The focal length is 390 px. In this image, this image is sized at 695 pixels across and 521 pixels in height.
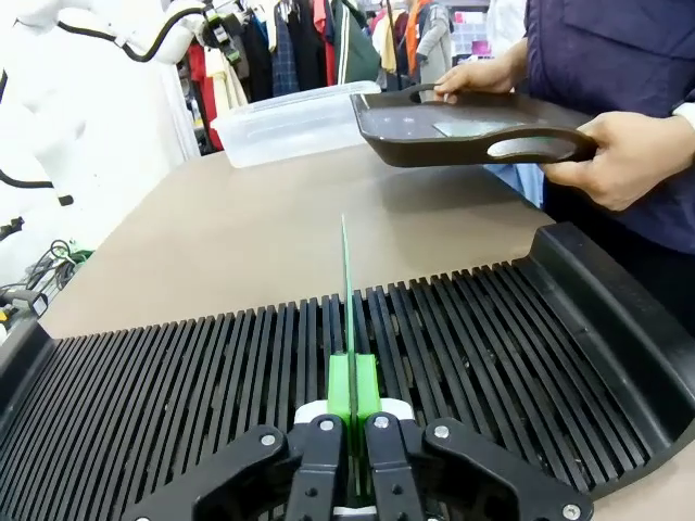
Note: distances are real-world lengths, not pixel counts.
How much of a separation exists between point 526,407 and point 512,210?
0.858 feet

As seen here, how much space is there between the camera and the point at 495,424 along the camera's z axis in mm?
174

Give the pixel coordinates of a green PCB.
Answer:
[349, 303]

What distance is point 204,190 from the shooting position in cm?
64.8

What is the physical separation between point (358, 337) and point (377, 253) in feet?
0.396

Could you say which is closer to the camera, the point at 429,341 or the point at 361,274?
the point at 429,341

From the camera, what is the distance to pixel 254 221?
47.2 cm

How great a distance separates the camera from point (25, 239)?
3.406 ft

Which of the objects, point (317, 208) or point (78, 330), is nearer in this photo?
point (78, 330)

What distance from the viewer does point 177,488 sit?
7.5 cm

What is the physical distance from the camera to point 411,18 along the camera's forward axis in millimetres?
2793

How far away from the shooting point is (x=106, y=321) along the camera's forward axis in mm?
324

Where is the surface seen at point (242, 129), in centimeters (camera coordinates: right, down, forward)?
(-19.5, -25.8, 67.0)

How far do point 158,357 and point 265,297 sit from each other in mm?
102

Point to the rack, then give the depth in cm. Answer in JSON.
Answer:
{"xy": [163, 391], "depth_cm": 22.1}

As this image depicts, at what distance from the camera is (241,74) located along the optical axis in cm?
170.2

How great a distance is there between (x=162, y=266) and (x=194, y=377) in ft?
0.736

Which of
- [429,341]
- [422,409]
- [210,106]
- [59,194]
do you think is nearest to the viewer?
[422,409]

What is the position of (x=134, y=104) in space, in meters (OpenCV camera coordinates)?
(-1.033, -0.795, 1.569)
